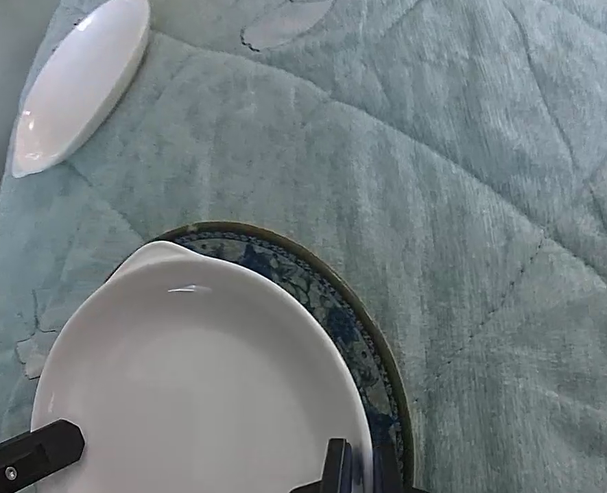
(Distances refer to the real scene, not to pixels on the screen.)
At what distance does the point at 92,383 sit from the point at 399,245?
135 mm

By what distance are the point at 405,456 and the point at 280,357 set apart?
5.1 centimetres

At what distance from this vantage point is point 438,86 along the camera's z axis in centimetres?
15.5

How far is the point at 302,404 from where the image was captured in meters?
0.124

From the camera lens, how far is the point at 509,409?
0.118 meters

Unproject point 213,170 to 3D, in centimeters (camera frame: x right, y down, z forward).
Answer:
(-4.2, -3.6, 19.2)

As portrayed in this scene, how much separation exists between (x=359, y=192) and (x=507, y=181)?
2.16 inches

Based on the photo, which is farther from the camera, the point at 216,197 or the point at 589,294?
the point at 216,197

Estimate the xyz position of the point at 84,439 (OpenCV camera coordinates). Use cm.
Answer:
(-9.6, 7.6, 14.9)

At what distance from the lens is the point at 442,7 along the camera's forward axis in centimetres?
16.3

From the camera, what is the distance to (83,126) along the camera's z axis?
250 mm

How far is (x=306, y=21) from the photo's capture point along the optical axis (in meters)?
0.192

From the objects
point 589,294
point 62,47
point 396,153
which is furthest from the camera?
point 62,47

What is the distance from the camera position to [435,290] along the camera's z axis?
138mm

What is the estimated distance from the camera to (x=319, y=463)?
0.117 metres

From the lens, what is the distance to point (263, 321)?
133 mm

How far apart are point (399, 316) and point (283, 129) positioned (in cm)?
9.5

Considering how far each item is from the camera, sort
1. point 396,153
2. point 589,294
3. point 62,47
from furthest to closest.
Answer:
1. point 62,47
2. point 396,153
3. point 589,294

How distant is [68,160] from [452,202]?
0.247 m

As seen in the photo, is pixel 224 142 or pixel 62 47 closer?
pixel 224 142

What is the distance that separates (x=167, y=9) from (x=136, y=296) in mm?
215

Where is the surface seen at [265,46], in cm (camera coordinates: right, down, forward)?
(-2.1, -10.3, 19.9)

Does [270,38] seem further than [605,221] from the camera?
Yes
